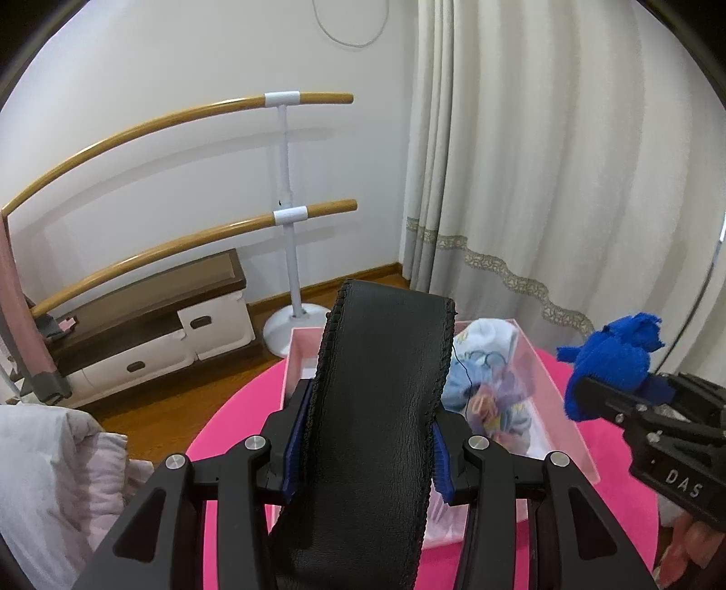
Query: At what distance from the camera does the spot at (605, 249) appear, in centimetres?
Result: 69.5 centimetres.
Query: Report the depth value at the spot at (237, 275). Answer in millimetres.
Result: 1088 millimetres.
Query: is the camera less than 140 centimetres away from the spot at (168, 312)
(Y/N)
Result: Y.
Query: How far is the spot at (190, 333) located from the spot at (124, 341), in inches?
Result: 13.1 inches.
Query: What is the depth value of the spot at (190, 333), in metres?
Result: 1.049 metres.
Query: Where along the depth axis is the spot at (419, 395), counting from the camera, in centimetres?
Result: 9.7 centimetres.
